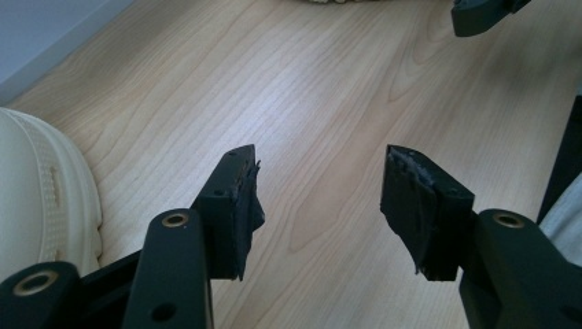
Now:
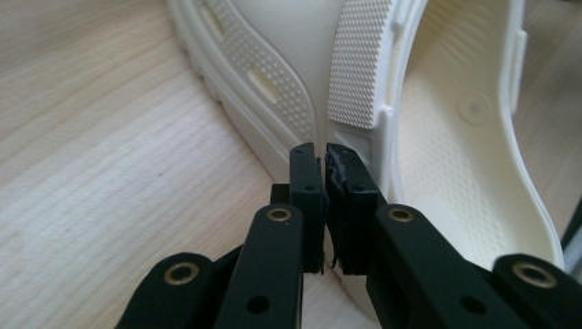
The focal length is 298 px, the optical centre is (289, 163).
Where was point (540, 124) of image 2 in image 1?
[480, 137]
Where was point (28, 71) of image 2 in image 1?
out of view
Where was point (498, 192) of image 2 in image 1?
hidden
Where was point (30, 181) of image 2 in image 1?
out of view
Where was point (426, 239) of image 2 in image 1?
on the gripper
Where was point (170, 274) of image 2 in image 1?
on the gripper
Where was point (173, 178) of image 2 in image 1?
hidden
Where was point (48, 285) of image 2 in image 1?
out of view
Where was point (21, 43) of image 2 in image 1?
out of view
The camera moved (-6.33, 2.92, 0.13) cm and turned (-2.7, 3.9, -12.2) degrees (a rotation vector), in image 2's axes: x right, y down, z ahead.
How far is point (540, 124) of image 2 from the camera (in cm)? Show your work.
Same point in image 1: (480, 137)
Lens distortion: small
With the camera's turn undone = (480, 137) rotated by (2.7, -3.9, 12.2) degrees = (456, 162)
Disparity in x = 456 - 540 = -84 px
Pixels from centre = 456 - 289 = 167 px
Depth = (focal length * move right - pixels from centre * move ahead) / disparity = (298 * (-6.33) - 167 * 0.13) / (-84) = (-1886.34 - 21.71) / (-84) = -1908.05 / (-84) = 22.7 cm
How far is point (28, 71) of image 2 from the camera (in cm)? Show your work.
Same point in image 1: out of view, so can't triangulate
Estimated depth: about 12.9 cm
